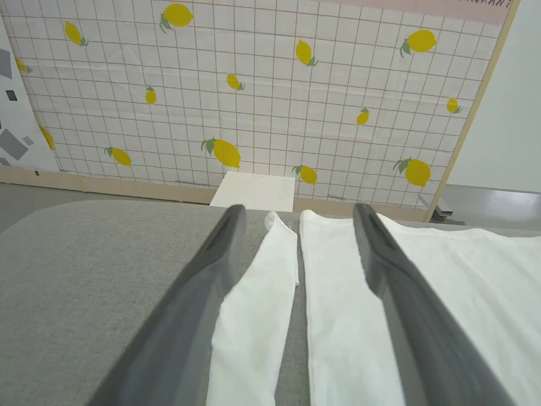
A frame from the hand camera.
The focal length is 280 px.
The nearer to the camera, of the spot at pixel (56, 340) and the spot at pixel (154, 241), is the spot at pixel (56, 340).
Of the pair the spot at pixel (307, 170) and the spot at pixel (243, 317), the one farther out is the spot at pixel (307, 170).
The camera sees the spot at pixel (335, 140) at a depth of 32 inches.
The z-distance from the camera to the spot at pixel (446, 150) is 31 inches.
The spot at pixel (449, 255) sits 12 inches from the camera.
The estimated distance from the spot at pixel (307, 170) to the spot at pixel (154, 241) is 24 inches.
